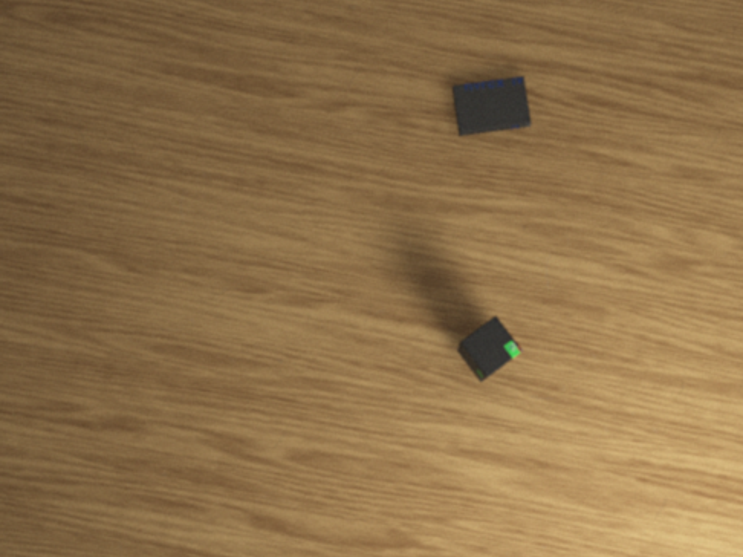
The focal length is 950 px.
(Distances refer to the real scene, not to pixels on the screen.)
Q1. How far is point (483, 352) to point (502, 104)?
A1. 0.21 m

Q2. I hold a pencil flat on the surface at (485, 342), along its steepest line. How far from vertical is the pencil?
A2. 90 deg

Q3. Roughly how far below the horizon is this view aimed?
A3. 81 deg

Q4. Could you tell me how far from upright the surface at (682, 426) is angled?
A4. 90 deg

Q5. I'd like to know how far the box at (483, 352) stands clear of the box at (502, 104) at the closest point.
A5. 0.15 m

